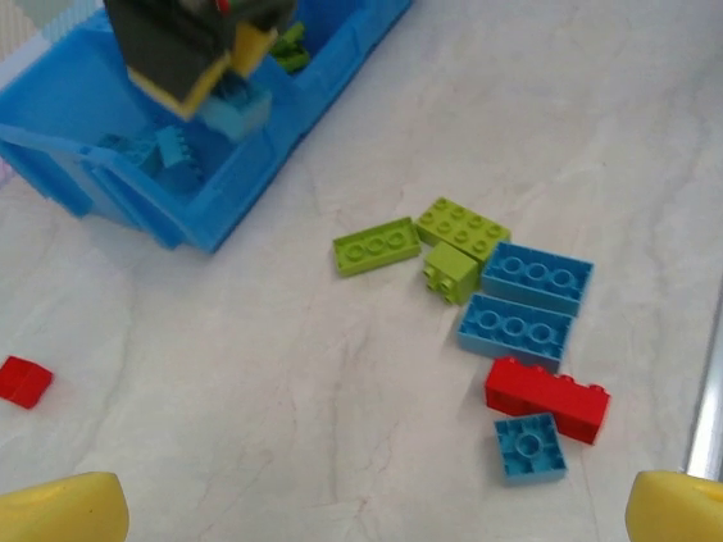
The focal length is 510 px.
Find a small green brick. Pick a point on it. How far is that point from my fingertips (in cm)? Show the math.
Where the fingertips would meet: at (376, 499), depth ~ 9.3 cm
Small green brick: at (372, 249), depth ~ 37.8 cm
Ahead = object depth - fingertip depth = 37.8 - 9.3 = 28.5 cm
Right of the fingertips ~ -0.1 cm
Down from the fingertips ~ -8.0 cm
Total distance = sqrt(ahead**2 + right**2 + down**2) = sqrt(28.5**2 + (-0.1)**2 + (-8.0)**2) = 29.6 cm
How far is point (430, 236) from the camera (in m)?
0.37
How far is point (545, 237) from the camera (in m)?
0.36
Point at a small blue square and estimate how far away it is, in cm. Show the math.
Pixel: (528, 438)
Edge pixels: (523, 416), (538, 480)
Span in pixels = sqrt((538 - 523)**2 + (480 - 416)**2) = 66 px
Physical span ~ 3.4 cm
Depth = focal length * physical span / span in pixels = 510 * 3.4 / 66 = 26.3 cm
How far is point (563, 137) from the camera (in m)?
0.41
